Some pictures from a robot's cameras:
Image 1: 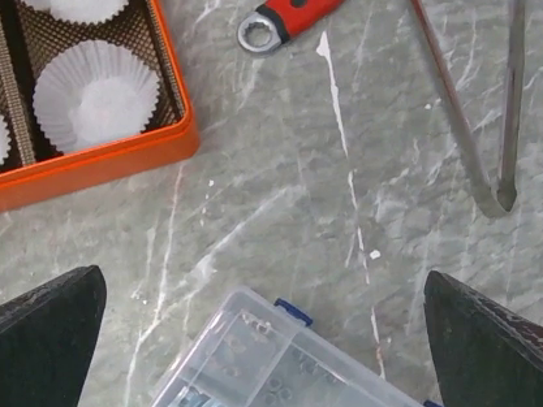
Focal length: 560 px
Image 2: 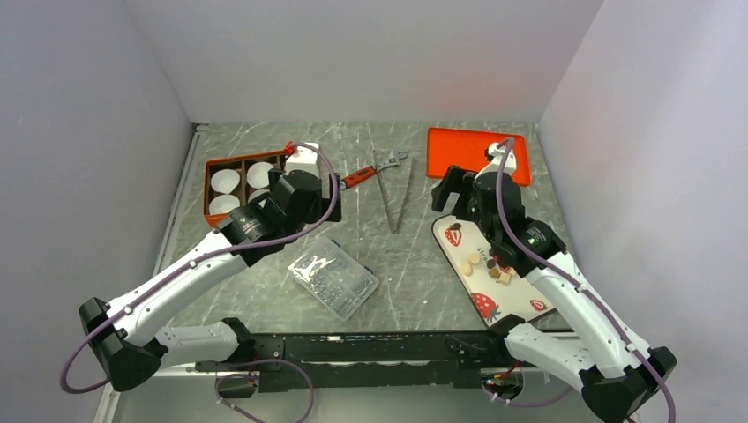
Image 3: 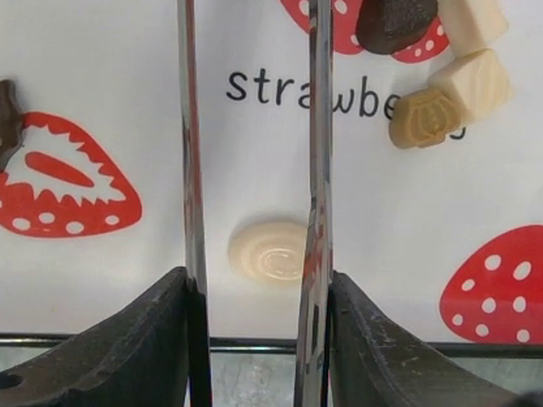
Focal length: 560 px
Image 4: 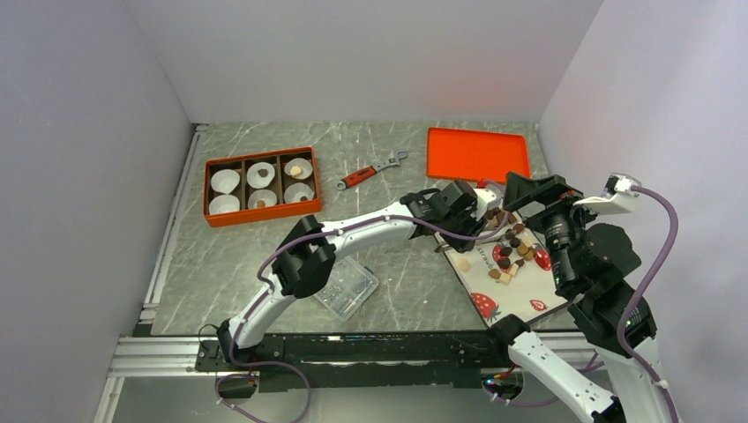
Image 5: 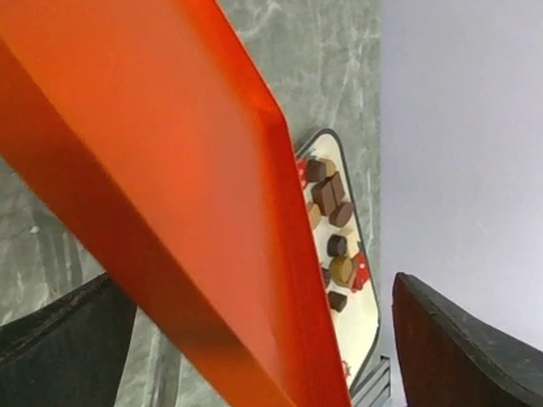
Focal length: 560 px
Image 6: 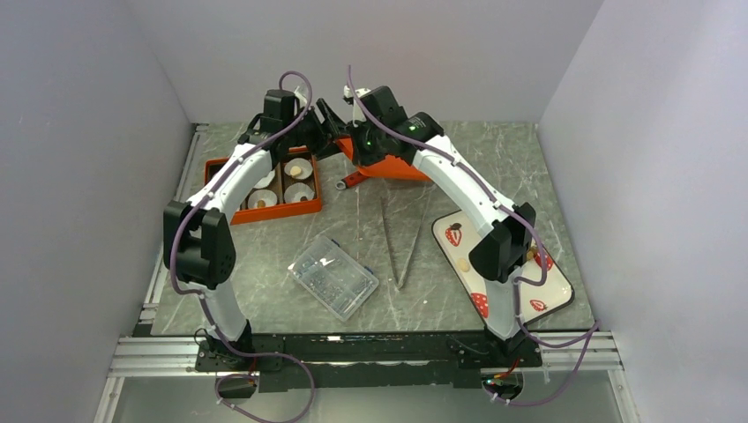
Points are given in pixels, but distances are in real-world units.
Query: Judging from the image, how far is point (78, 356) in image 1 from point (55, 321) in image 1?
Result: It comes to 1.8 centimetres.
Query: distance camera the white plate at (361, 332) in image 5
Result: The depth is 76.5 centimetres.
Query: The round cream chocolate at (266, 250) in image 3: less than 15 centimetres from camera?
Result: nope
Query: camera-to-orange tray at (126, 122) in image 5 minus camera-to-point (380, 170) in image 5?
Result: Depth difference is -60.8 centimetres.
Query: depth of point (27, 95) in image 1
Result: 37.9 centimetres.
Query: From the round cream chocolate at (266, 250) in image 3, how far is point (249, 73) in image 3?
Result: I get 7.1 centimetres.
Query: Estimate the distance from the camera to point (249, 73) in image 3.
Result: It's roughly 22.6 centimetres from the lens.
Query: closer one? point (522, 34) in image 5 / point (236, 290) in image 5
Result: That would be point (236, 290) in image 5.
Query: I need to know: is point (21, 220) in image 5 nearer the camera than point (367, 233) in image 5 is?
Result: yep
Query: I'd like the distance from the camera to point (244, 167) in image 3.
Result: Approximately 22.8 centimetres.
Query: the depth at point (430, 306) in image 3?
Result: I'd estimate 24.9 centimetres.
